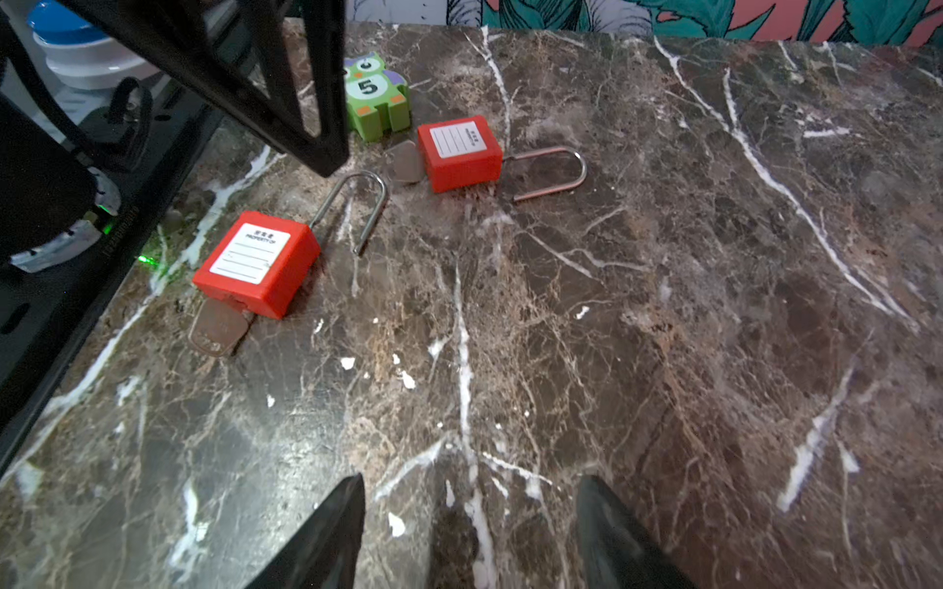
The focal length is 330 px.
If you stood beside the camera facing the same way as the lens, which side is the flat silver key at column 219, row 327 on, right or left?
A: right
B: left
B

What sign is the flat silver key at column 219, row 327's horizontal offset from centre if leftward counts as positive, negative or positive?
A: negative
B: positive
B

